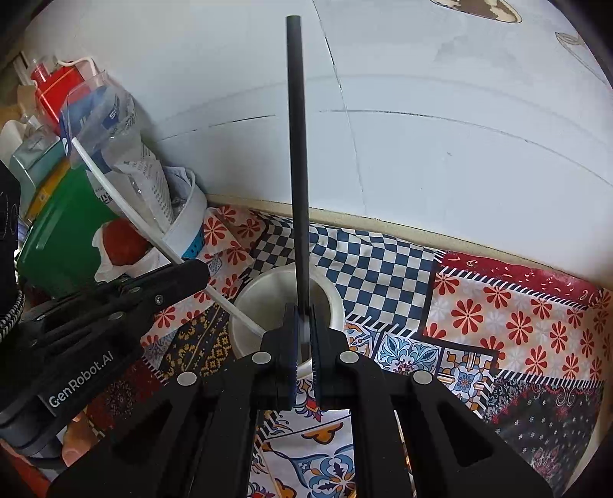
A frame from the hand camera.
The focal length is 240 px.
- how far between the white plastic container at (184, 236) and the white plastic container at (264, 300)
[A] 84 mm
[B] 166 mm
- B
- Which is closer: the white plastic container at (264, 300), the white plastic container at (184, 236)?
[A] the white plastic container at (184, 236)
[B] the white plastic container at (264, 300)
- B
